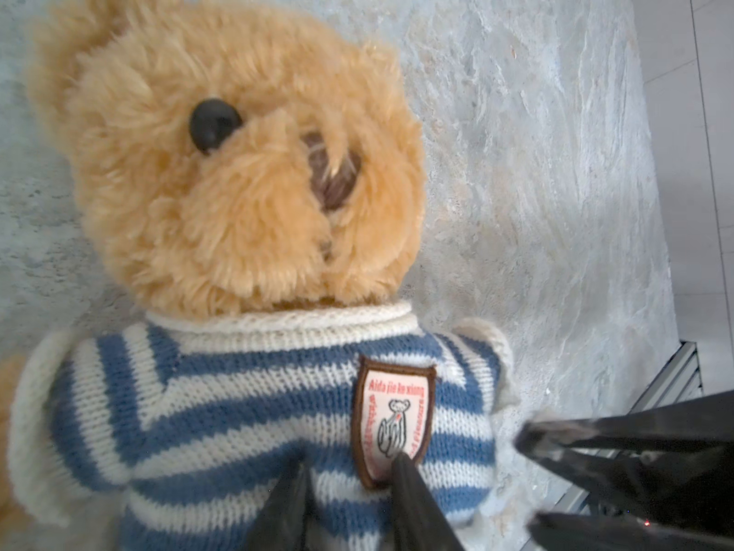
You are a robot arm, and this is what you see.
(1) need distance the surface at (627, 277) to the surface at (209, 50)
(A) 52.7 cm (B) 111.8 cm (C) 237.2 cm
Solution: (A) 52.7 cm
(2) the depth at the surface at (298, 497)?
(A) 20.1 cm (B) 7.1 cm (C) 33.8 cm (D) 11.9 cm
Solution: (B) 7.1 cm
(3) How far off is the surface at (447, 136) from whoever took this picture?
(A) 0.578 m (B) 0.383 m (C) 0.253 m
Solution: (C) 0.253 m
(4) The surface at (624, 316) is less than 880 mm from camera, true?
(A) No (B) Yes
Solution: (B) Yes
